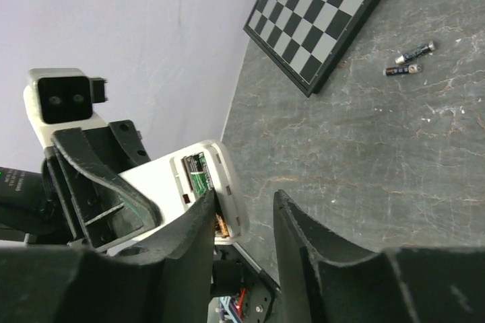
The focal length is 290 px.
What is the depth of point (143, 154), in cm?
24.7
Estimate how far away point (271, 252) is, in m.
0.48
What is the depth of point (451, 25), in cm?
30.3
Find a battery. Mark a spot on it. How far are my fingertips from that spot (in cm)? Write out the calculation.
Where the fingertips would meet: pixel (245, 195), depth ≈ 15.0 cm
Battery: pixel (413, 68), depth ≈ 32.3 cm
Ahead = object depth - fingertip depth = 32.3 - 15.0 = 17.3 cm
Right of the fingertips ≈ 18.6 cm
Down from the fingertips ≈ -12.1 cm
Total distance = √(ahead² + right² + down²) = √(17.3² + 18.6² + (-12.1)²) = 28.1 cm
